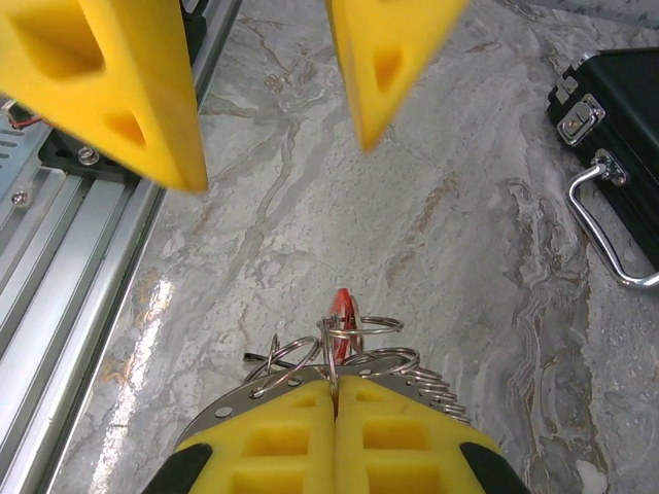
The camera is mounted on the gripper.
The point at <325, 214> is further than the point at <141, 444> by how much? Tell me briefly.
Looks like 3.4 in.
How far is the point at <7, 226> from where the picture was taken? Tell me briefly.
It's 10.2 in away.
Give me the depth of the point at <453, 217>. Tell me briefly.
Estimated at 12.3 in.
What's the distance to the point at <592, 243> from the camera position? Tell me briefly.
12.4 in or so.
